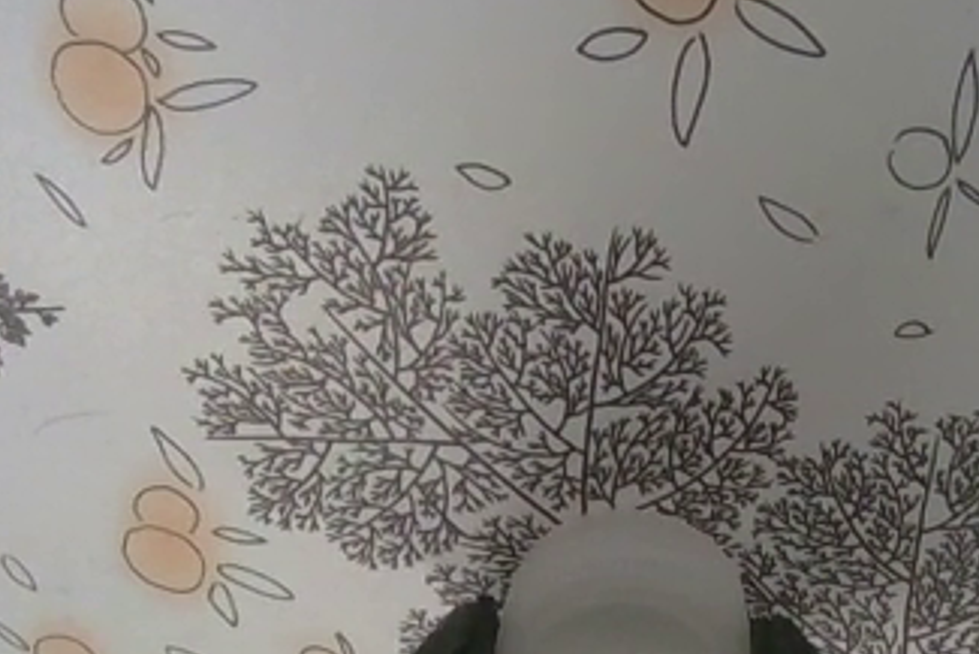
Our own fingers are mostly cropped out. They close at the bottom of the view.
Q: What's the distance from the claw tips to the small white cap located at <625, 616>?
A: 1.3 cm
